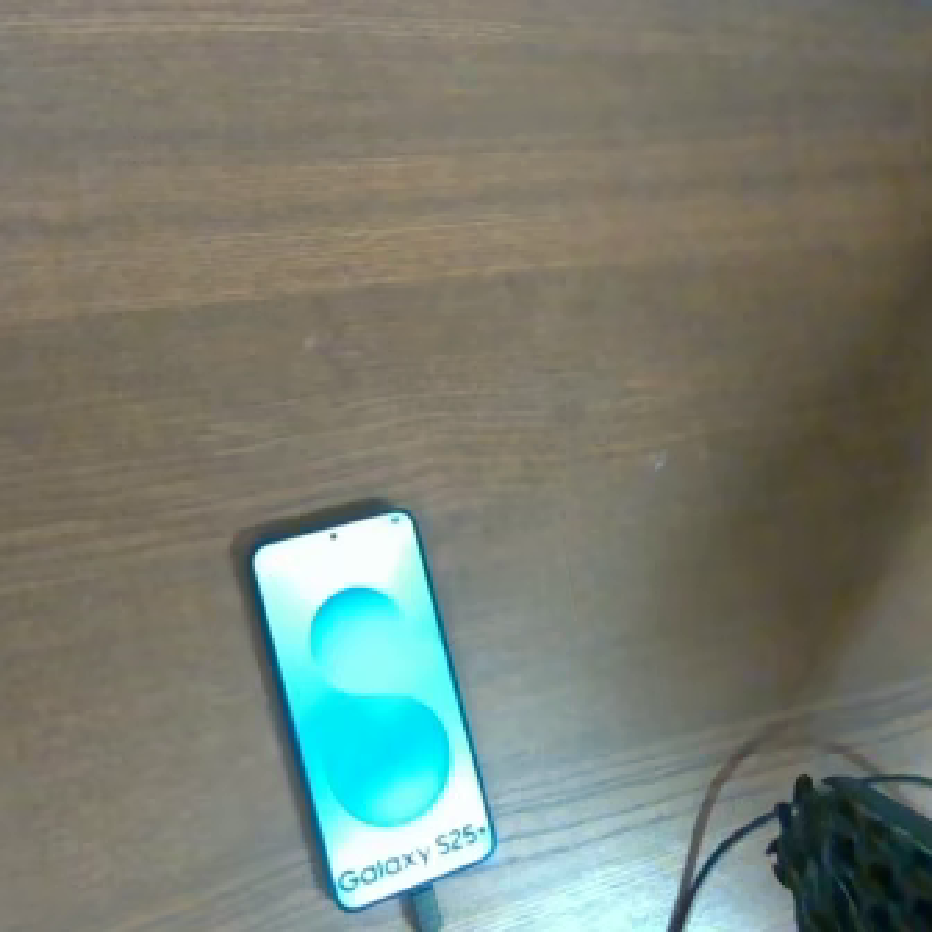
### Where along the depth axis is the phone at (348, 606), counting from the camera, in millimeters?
384 mm.

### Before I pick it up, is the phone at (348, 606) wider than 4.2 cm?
Yep.

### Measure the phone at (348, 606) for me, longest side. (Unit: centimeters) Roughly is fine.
16 cm.

